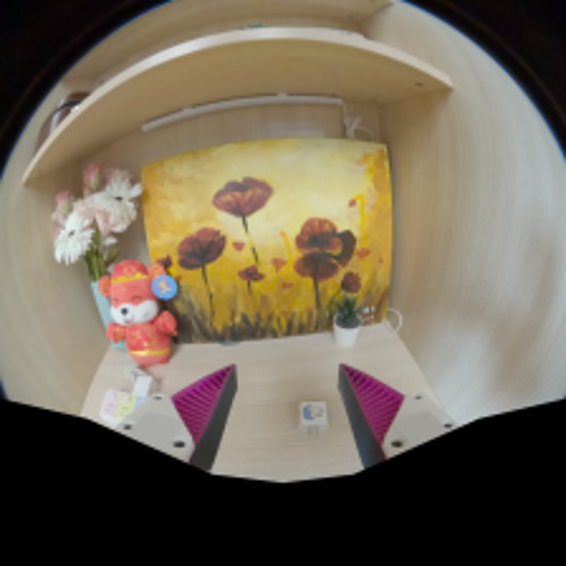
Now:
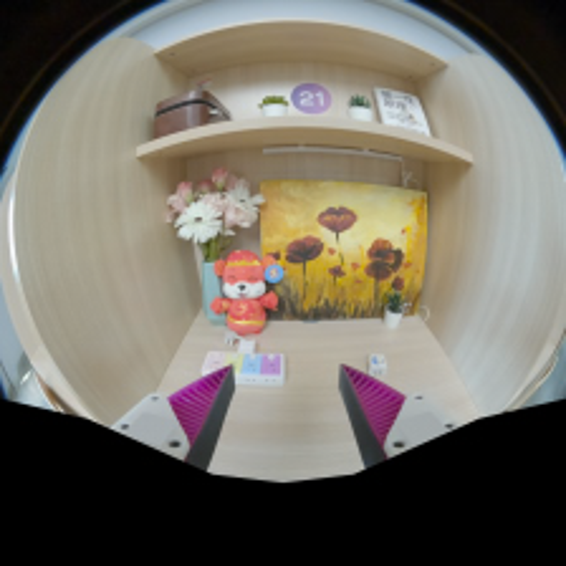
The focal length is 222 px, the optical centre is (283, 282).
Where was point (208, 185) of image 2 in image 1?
[87, 189]
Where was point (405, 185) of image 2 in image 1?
[351, 137]
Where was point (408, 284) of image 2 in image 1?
[367, 281]
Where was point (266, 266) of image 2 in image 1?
[153, 279]
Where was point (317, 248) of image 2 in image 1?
[217, 245]
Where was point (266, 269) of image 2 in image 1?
[153, 282]
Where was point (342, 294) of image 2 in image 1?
[265, 305]
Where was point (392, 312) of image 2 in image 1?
[344, 326]
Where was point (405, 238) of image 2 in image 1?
[356, 214]
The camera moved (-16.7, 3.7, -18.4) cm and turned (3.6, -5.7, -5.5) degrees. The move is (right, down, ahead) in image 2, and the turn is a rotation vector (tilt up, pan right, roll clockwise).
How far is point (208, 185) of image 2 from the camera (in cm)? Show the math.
Same point in image 1: (87, 189)
Lens distortion: too large to triangulate
Depth by eye ≈ 52.1 cm
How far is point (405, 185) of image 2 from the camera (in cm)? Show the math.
Same point in image 1: (351, 137)
Lens distortion: too large to triangulate
Depth by eye ≈ 54.5 cm
